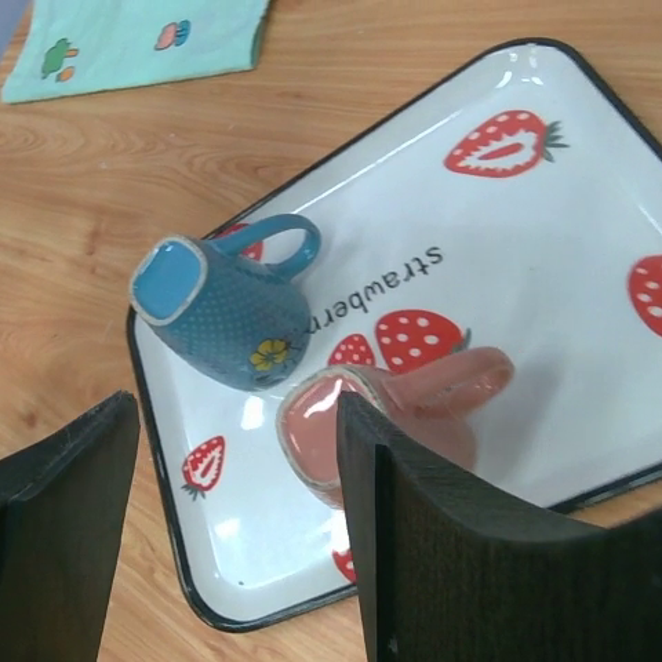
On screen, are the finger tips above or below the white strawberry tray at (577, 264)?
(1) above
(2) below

(2)

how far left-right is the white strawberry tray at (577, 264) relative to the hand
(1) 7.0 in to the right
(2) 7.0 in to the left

(1)

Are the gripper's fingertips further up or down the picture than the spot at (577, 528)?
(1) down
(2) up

(2)

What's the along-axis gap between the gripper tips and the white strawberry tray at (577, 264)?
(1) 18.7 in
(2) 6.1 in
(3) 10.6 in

(2)

